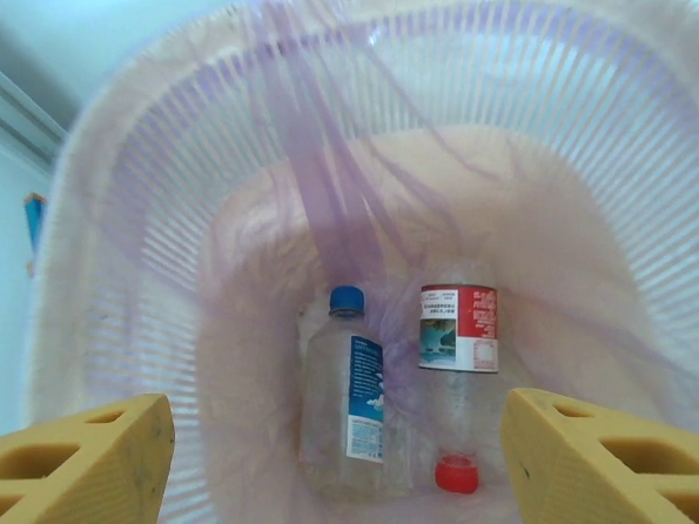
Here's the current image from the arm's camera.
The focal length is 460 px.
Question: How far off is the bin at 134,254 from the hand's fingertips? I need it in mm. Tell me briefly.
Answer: About 130 mm straight-line.

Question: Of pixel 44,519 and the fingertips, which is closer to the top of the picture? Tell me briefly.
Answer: The fingertips are closer to the top edge than pixel 44,519.

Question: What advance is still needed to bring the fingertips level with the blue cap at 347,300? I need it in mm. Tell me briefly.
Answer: 277 mm or so.

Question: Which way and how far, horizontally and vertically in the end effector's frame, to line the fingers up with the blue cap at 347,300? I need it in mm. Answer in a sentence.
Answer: Go 12 mm to the right and 149 mm down.

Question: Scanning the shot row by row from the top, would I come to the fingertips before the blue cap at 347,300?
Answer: No.

